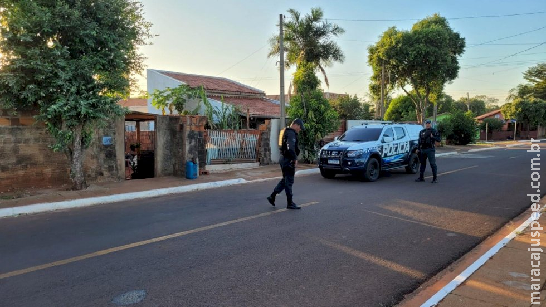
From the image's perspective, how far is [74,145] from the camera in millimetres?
9344

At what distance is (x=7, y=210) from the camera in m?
7.46

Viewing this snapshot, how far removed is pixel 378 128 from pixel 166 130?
7186 mm

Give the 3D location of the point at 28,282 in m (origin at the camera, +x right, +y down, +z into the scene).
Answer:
(-2.78, 1.46, 4.12)

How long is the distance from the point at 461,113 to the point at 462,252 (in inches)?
1178

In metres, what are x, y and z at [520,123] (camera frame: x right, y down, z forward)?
(33.35, -3.99, 48.94)

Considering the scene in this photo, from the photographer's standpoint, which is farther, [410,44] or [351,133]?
[410,44]

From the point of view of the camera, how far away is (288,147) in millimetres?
7379

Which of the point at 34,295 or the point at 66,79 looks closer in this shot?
the point at 34,295

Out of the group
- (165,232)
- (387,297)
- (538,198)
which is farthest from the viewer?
(538,198)

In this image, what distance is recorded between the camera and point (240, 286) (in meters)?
3.91

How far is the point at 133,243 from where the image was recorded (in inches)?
213

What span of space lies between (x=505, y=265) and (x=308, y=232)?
2674 mm

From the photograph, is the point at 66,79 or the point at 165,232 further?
the point at 66,79

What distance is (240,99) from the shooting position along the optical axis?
75.8 feet

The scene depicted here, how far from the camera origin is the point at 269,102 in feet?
80.2

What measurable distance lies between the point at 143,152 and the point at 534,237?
40.0ft

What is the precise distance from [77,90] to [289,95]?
19150 mm

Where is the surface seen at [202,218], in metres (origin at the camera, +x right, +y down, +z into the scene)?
(-1.33, 1.23, 6.85)

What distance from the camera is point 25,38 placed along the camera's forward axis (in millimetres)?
7738

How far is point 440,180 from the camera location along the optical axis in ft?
37.0

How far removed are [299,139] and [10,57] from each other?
34.8ft

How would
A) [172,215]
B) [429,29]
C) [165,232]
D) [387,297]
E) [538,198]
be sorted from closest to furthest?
[387,297], [165,232], [172,215], [538,198], [429,29]
